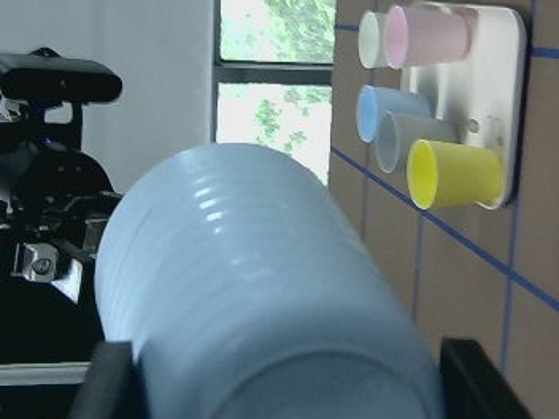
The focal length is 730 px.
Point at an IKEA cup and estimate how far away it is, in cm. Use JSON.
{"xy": [421, 34], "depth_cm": 85.9}
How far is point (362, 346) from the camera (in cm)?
12.5
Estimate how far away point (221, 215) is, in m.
0.157
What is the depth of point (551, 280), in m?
0.707
